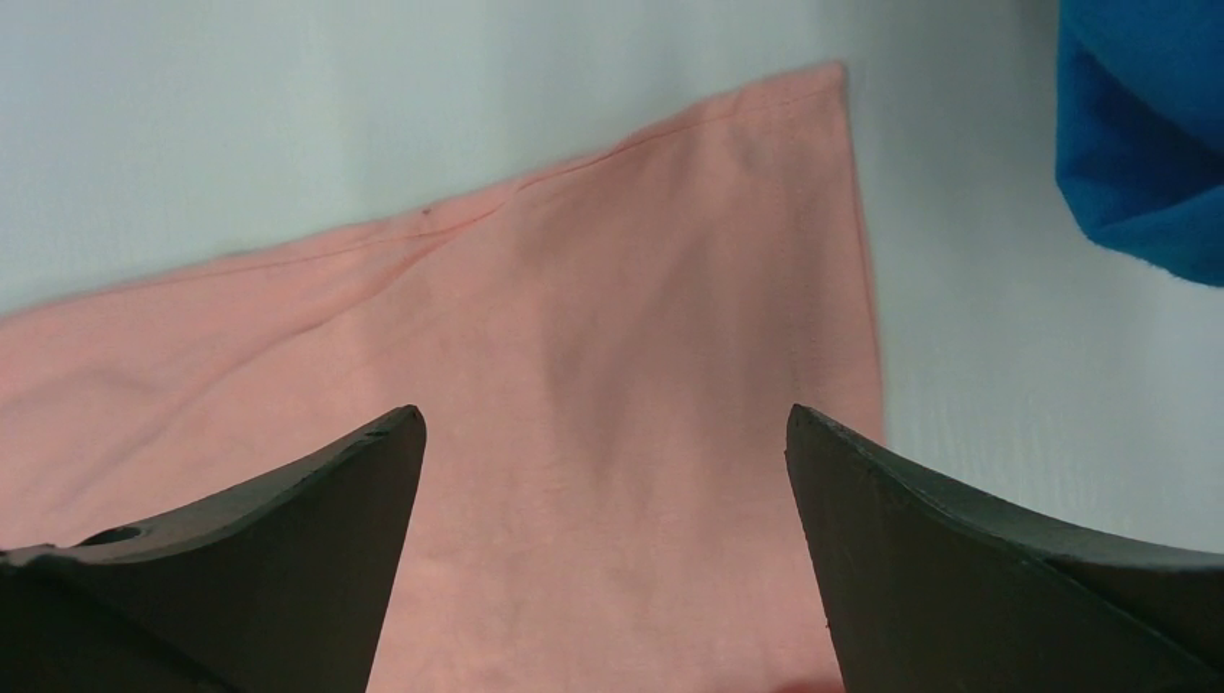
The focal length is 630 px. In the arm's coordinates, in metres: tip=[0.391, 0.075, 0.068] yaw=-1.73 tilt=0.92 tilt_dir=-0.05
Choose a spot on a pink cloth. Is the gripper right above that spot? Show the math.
Pink cloth: at (605, 311)
Spot straight below the gripper: (628, 406)
Error right in the image ≈ -0.007 m
Error up in the image ≈ 0.031 m
Image right, in the arm's axes = (cos(yaw), sin(yaw)) = (cos(-1.73), sin(-1.73)) = (-0.159, -0.987)
Image up, in the arm's axes = (-sin(yaw), cos(yaw)) = (0.987, -0.159)
Move = error right × image right + error up × image up = -0.007 × (-0.159, -0.987) + 0.031 × (0.987, -0.159) = (0.032, 0.002) m
Goal = tip + move = (0.391, 0.075) + (0.032, 0.002) = (0.423, 0.077) m
Length of the move = √(0.032² + 0.002²) = 0.032 m
Lined up (within 0.02 m)? 0.032 ≥ 0.02, so no
